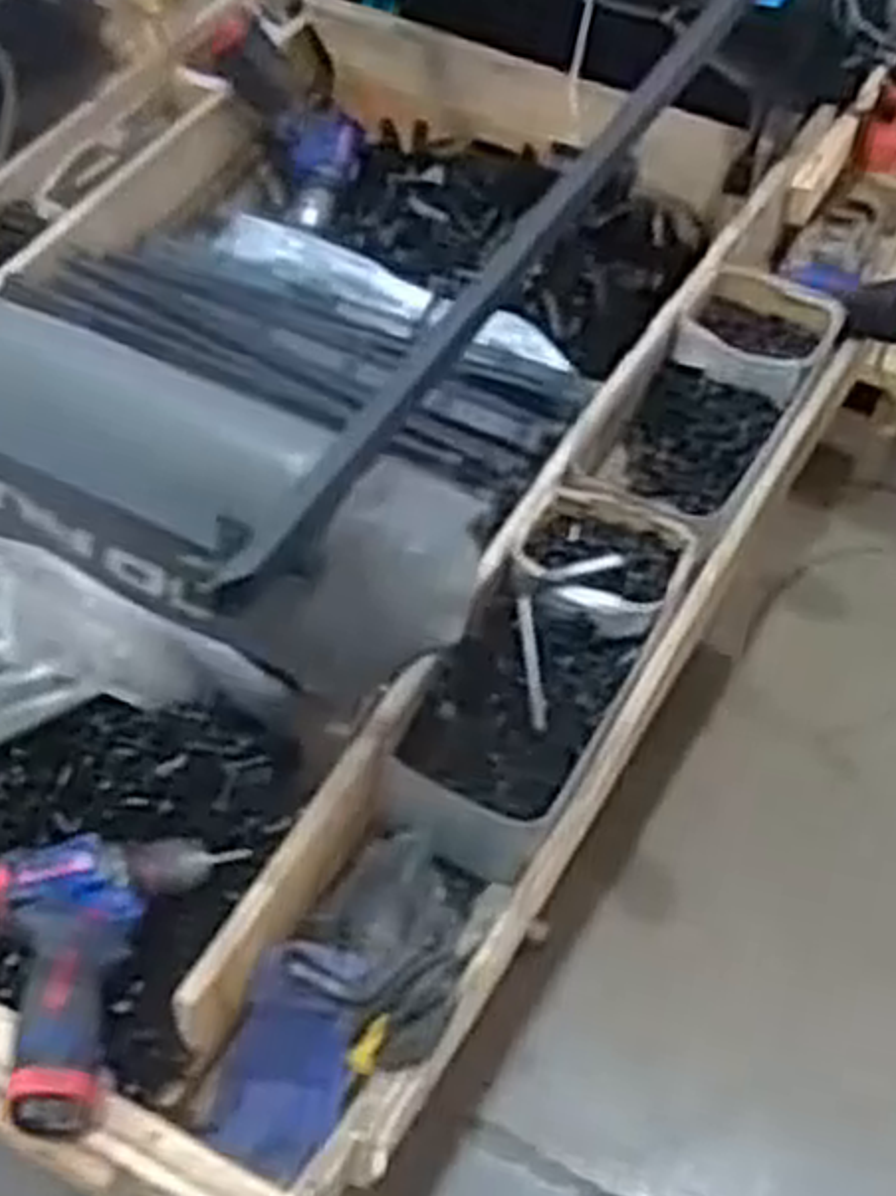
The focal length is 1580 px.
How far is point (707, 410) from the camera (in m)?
1.272
